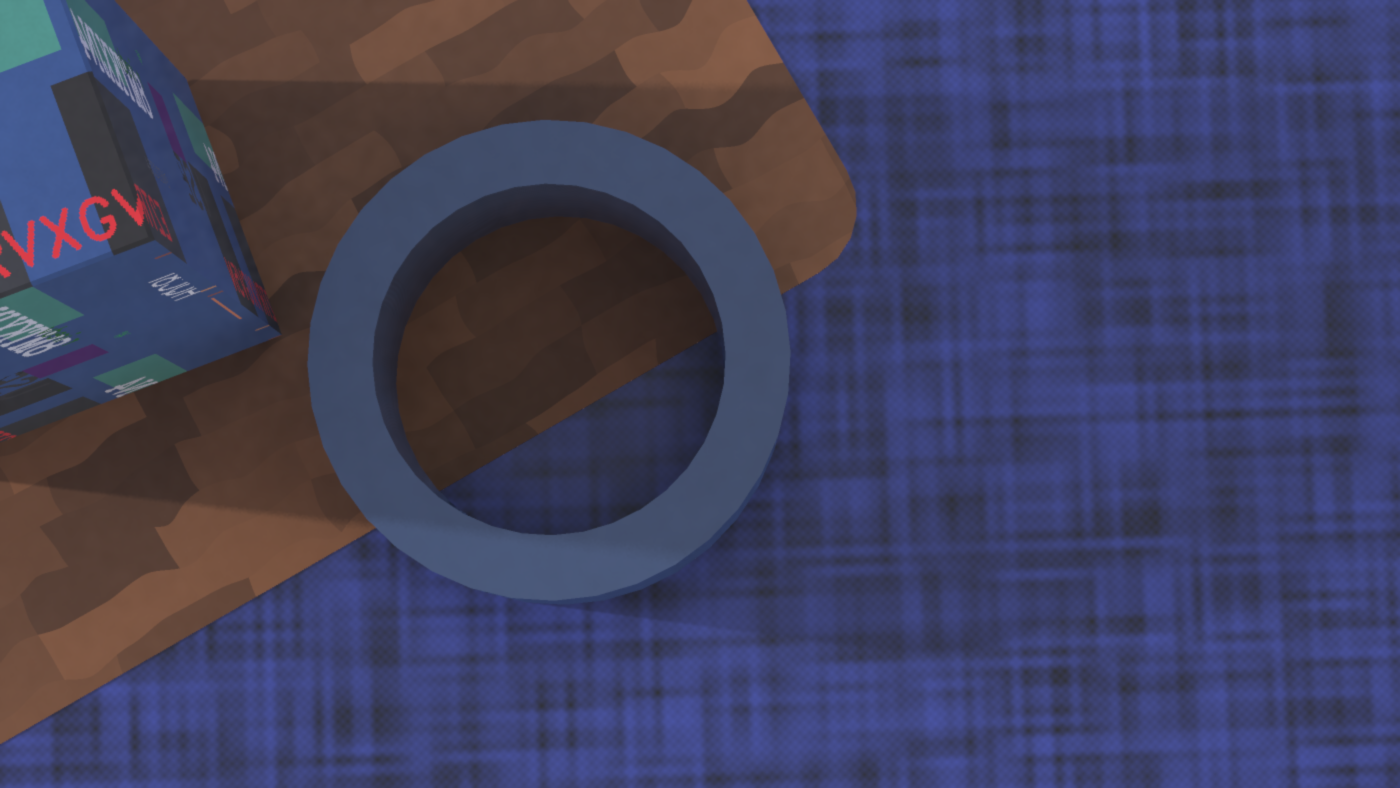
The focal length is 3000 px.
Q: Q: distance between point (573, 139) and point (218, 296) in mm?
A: 87 millimetres
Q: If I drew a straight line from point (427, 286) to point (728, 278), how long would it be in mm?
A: 85 millimetres
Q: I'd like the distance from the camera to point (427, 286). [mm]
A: 694 millimetres
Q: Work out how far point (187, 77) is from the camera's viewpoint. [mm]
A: 699 millimetres
